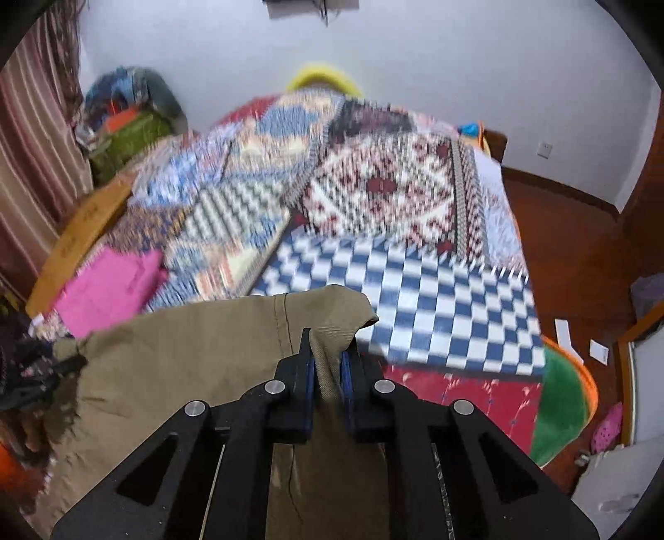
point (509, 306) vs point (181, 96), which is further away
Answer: point (181, 96)
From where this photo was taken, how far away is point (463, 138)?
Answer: about 0.332m
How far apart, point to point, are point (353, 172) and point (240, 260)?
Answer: about 0.189m
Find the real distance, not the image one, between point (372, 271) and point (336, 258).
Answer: about 0.036m
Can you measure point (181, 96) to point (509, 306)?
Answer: about 1.886m
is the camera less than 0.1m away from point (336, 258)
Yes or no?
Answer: no
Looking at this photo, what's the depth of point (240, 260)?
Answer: about 0.242m
